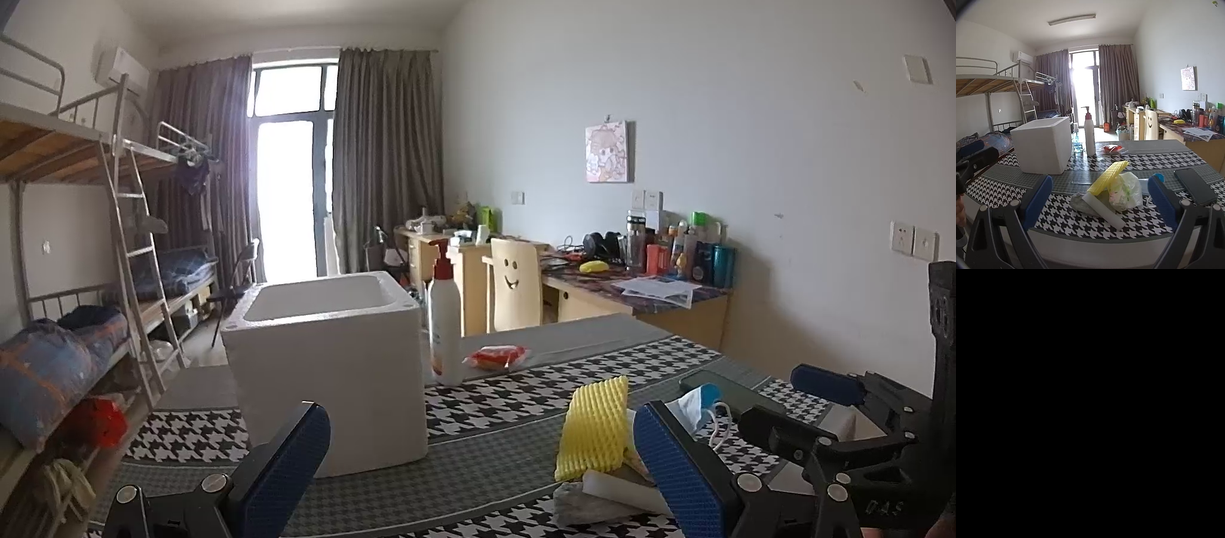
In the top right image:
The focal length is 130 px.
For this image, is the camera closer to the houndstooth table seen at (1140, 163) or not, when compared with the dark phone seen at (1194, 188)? No
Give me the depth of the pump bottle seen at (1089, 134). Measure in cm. Roughly 50.8 cm from the viewpoint.
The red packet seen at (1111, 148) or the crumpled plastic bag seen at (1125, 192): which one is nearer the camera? The nearer one is the crumpled plastic bag.
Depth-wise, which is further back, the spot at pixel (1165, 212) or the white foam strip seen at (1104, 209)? It's the white foam strip seen at (1104, 209).
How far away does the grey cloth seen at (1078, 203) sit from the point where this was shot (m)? Close to 0.246 m.
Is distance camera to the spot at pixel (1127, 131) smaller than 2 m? No
